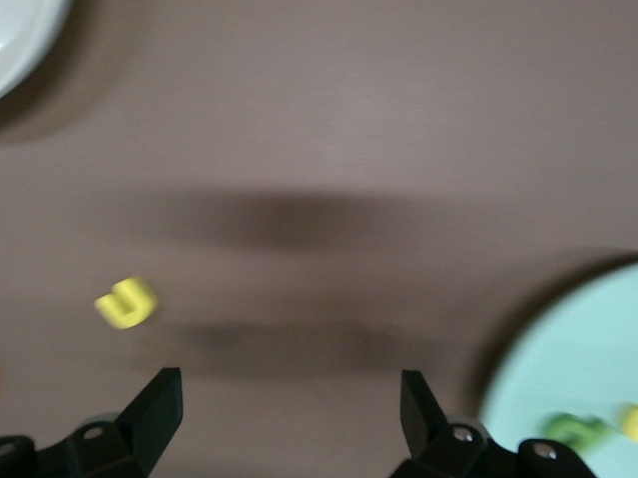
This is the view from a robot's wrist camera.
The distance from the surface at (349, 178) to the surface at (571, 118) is 118 mm.
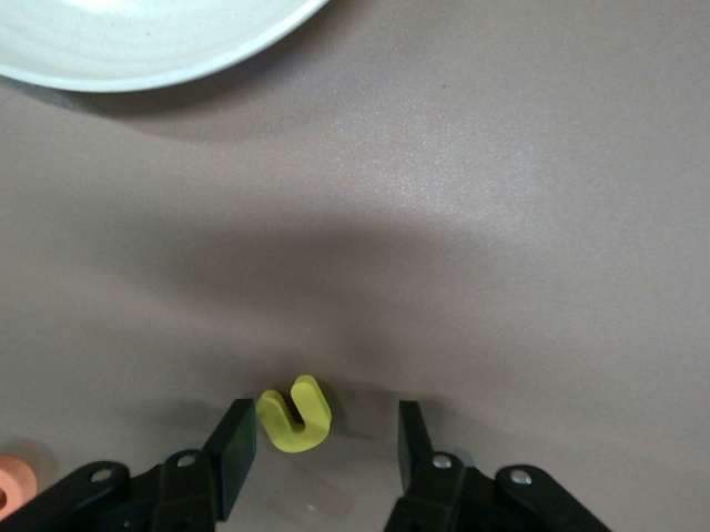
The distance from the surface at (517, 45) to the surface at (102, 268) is 169 mm.
